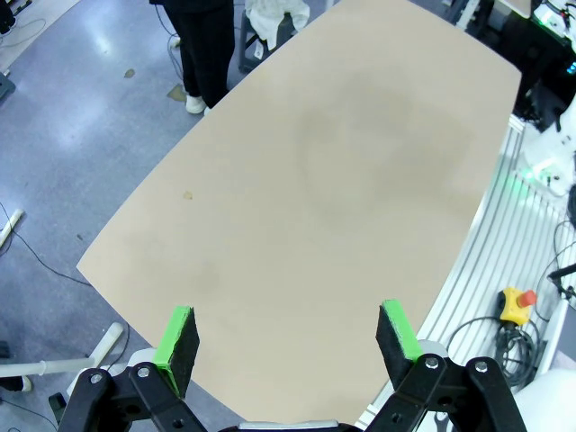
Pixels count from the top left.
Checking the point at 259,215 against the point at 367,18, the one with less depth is the point at 259,215.
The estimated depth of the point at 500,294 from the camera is 69.4cm.
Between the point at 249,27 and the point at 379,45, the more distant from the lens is the point at 249,27.
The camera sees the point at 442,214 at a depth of 61.4cm.
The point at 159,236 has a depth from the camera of 58.6cm.
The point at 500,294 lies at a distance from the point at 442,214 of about 31.6cm.
